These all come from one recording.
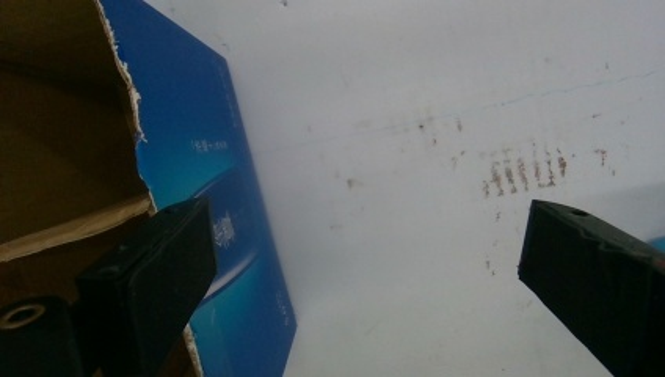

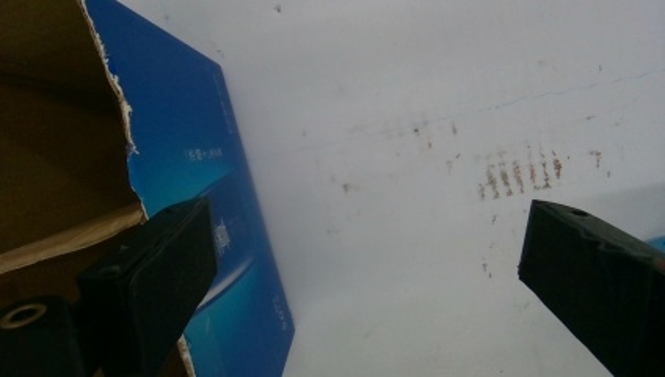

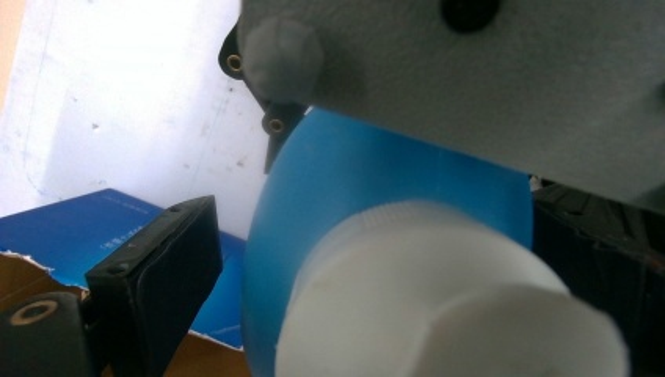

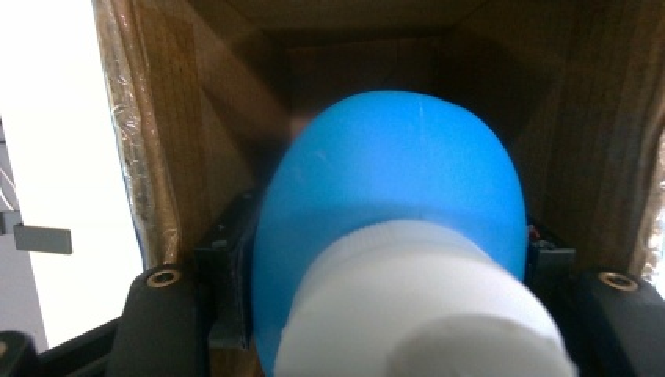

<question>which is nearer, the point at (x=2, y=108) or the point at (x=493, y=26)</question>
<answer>point at (x=493, y=26)</answer>
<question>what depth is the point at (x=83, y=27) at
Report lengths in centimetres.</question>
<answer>22.9</answer>
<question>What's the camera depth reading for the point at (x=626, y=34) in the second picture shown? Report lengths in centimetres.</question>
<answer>26.9</answer>
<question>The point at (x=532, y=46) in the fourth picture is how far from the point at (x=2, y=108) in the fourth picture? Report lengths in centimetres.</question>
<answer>33.6</answer>
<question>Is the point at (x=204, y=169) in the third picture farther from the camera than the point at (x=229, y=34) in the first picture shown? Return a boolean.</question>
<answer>true</answer>
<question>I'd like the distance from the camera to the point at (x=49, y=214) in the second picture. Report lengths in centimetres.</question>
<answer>20.3</answer>
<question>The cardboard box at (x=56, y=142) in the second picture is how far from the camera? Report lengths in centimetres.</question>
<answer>21.7</answer>
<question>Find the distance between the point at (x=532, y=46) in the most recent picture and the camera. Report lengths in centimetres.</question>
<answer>8.8</answer>
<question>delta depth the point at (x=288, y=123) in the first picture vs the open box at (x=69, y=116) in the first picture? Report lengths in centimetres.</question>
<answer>6.3</answer>
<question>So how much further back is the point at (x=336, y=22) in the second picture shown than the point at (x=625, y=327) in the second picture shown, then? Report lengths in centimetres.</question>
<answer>21.4</answer>
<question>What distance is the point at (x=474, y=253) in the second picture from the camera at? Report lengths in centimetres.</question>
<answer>30.4</answer>
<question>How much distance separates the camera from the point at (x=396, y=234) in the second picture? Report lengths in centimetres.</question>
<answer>30.3</answer>
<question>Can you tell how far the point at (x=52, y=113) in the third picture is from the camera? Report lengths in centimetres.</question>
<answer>35.2</answer>
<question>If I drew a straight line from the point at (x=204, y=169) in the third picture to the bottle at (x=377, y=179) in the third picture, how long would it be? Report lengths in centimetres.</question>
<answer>32.9</answer>
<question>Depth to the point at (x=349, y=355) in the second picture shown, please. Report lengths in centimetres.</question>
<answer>32.5</answer>
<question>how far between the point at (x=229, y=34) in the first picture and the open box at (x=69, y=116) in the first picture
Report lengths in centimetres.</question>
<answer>13.2</answer>
